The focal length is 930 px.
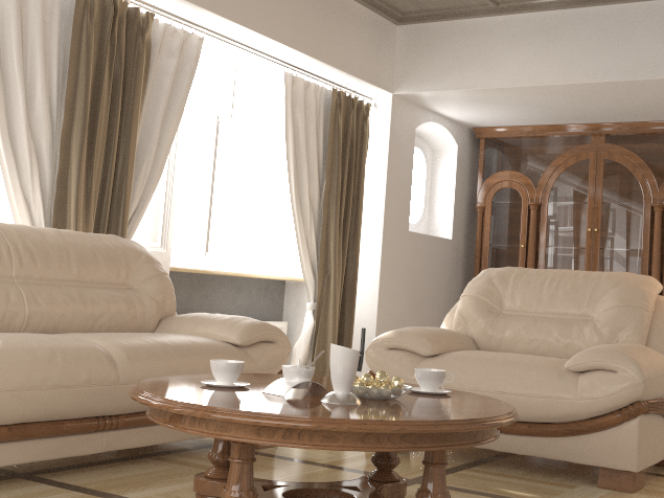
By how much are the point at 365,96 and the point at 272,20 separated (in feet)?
4.49

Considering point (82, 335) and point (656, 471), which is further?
point (656, 471)

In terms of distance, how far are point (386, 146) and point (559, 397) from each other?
385 centimetres

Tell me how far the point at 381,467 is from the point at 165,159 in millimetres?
2901

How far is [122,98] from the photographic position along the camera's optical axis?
514 cm

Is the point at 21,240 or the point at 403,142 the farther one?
the point at 403,142

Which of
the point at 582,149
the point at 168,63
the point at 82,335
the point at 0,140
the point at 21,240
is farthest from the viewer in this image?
the point at 582,149

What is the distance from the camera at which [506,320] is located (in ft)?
14.7

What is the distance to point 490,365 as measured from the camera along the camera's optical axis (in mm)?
3966

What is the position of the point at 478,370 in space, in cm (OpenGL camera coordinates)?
(63, -52, -398)

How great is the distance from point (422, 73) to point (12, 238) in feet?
13.5

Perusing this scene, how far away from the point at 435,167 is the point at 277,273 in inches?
70.7

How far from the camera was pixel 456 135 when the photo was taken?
325 inches

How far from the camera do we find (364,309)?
23.9 ft

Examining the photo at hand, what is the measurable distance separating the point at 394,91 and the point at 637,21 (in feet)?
6.41

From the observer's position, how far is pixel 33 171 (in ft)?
15.5

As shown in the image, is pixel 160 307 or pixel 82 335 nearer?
pixel 82 335

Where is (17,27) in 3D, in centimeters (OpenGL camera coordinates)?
(-152, 108, -458)

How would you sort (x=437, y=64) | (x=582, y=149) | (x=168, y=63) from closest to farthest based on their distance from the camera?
(x=168, y=63) < (x=437, y=64) < (x=582, y=149)

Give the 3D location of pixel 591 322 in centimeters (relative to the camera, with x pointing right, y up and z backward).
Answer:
(121, -35, -428)

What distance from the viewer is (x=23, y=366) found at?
3.05m

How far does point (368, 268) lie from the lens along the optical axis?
729 cm

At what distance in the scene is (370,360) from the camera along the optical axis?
4.26 m
